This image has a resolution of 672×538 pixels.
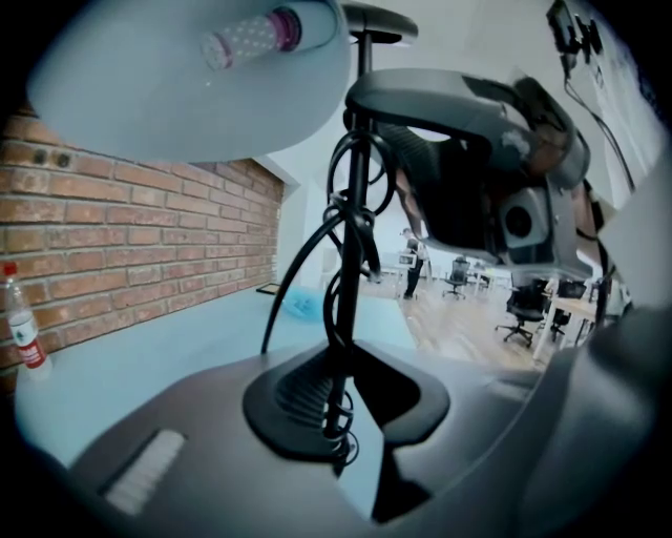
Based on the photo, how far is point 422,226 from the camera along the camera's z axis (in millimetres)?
99

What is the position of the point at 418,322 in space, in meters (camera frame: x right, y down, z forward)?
(1.259, 0.892, 2.239)

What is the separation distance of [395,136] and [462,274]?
5.211 metres

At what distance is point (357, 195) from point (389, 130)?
4.8cm

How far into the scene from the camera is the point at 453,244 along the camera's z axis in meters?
0.095

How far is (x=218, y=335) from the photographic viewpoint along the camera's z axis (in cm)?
36.7

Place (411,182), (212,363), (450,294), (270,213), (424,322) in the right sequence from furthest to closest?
(450,294) > (424,322) > (270,213) > (212,363) > (411,182)

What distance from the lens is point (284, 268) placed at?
1050mm

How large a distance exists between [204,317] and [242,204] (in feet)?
1.760

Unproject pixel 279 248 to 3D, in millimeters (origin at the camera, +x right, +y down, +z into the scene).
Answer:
(-397, -114, 1041)

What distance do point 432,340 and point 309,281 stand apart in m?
1.713

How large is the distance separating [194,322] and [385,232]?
14.217ft

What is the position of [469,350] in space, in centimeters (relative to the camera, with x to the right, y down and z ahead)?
(157.4, 101.9, 142.4)

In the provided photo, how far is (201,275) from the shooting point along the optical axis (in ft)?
1.684

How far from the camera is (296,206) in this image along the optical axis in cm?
98.9

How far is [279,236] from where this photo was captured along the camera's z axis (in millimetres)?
1033

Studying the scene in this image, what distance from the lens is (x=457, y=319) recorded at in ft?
7.488

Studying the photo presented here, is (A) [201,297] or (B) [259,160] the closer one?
(A) [201,297]

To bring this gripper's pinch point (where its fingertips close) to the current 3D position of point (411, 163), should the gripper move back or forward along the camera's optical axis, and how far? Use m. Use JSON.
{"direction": "back", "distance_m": 0.027}

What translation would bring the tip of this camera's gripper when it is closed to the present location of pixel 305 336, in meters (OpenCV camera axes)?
(-0.107, 0.164, 0.340)

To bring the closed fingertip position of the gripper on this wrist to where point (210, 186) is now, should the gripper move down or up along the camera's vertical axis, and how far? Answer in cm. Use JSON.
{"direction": "up", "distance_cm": 36.5}

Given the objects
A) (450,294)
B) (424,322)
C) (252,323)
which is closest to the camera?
(252,323)

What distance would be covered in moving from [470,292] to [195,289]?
5973 mm

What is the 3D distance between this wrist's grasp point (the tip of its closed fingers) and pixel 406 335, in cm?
48.7

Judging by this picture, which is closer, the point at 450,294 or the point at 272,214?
the point at 272,214

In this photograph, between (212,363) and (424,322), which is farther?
(424,322)

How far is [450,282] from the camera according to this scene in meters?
3.913
